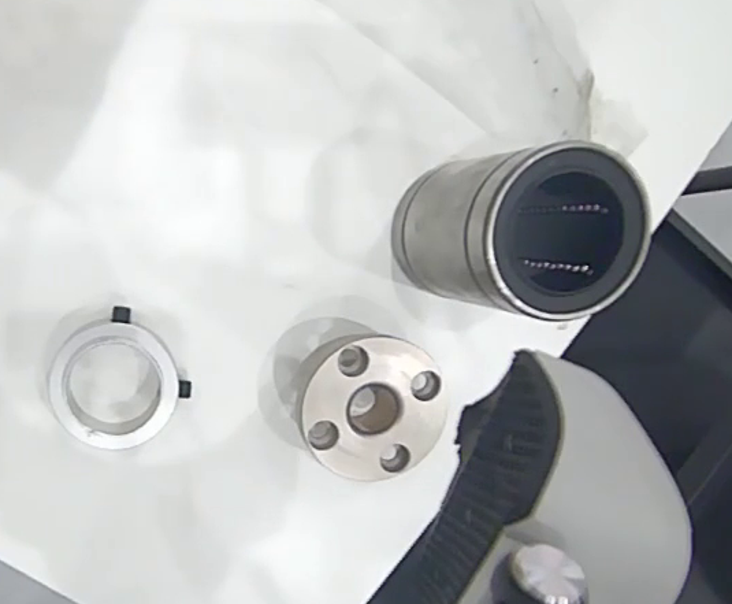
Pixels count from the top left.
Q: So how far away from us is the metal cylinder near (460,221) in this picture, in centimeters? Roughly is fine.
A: It's about 22 cm away.
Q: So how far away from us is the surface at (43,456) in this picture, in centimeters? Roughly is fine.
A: It's about 23 cm away.
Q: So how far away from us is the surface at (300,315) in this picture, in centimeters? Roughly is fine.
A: It's about 26 cm away.
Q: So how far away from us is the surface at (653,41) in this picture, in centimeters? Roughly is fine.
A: It's about 29 cm away.
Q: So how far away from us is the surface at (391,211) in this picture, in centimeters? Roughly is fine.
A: It's about 27 cm away.
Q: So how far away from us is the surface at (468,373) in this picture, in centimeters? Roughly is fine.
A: It's about 28 cm away.
